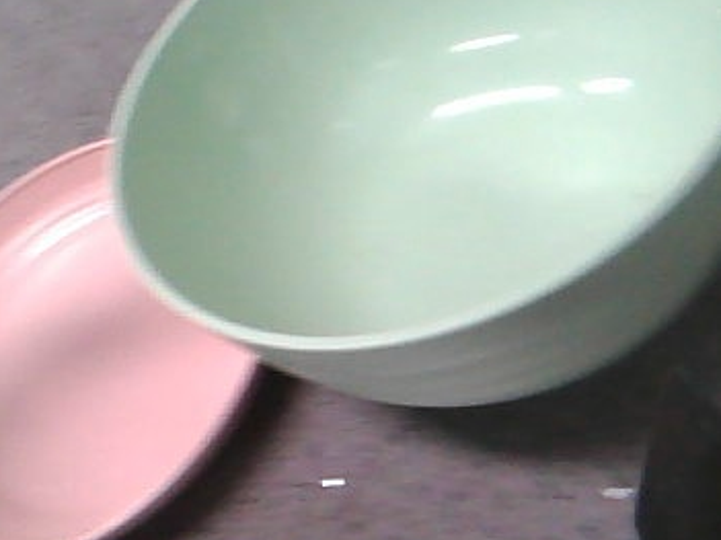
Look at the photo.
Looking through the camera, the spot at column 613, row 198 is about 334 millimeters away.
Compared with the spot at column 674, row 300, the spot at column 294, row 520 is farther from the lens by 64 millimeters.
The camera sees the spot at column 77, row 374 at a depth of 398 millimeters.
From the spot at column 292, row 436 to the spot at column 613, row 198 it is 131 millimeters.
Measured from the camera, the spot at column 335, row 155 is 377 millimeters away.
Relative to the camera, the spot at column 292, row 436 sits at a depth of 344 millimeters.
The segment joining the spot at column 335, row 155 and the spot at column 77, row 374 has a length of 136 millimeters.
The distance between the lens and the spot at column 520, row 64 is 368 millimeters.
